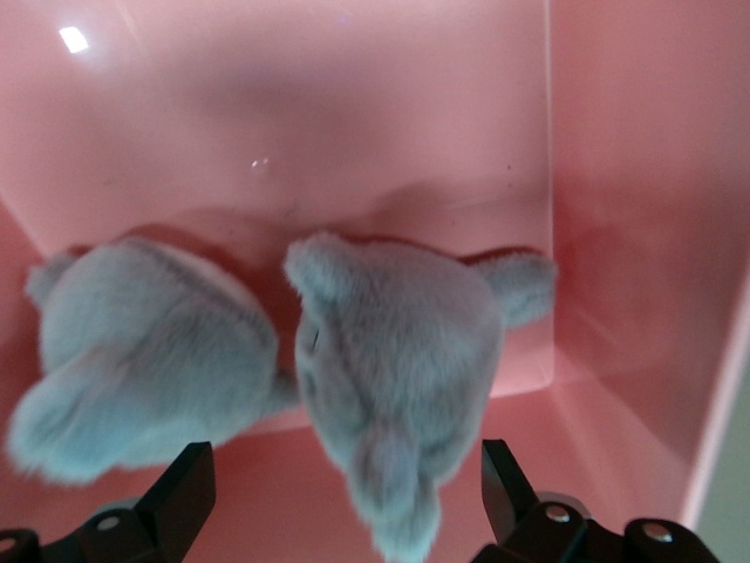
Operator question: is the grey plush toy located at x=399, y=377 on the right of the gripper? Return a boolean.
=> true
